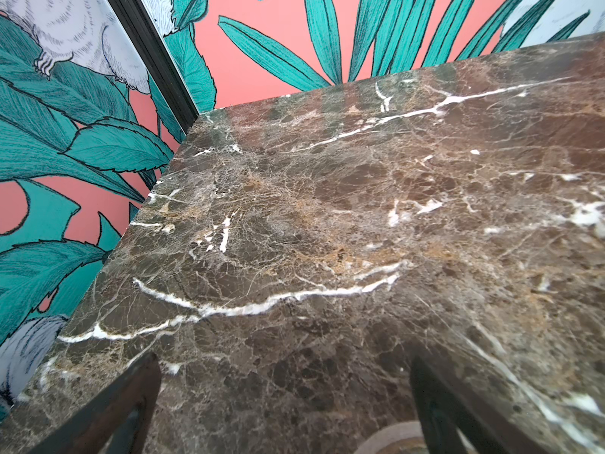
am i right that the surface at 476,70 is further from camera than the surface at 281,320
yes
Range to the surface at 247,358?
16.8 cm
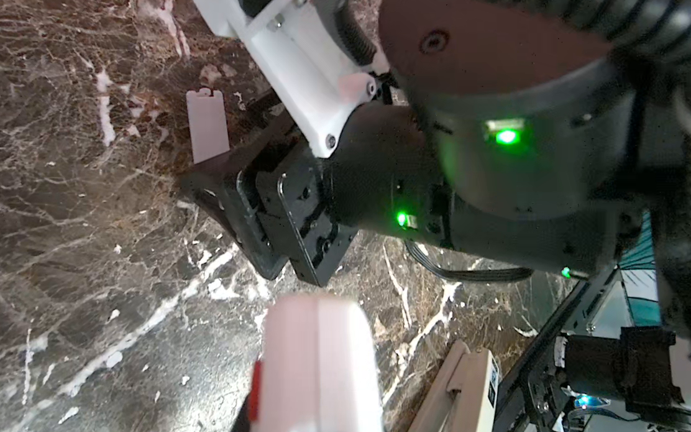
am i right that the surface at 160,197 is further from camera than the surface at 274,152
yes
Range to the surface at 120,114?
22.0 cm
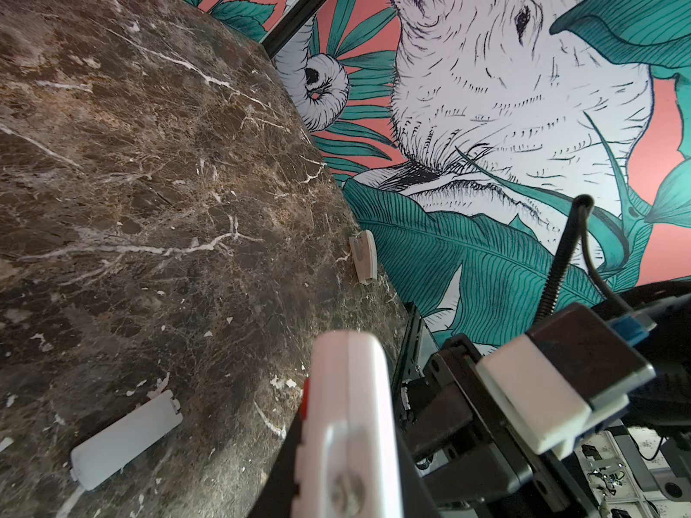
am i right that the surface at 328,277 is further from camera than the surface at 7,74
yes
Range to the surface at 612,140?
57.0 cm
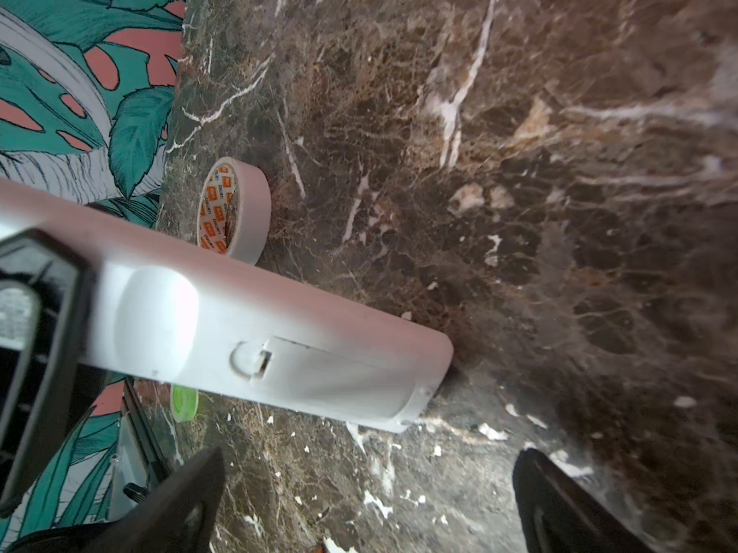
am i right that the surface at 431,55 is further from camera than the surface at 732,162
yes
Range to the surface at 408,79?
16.9 cm
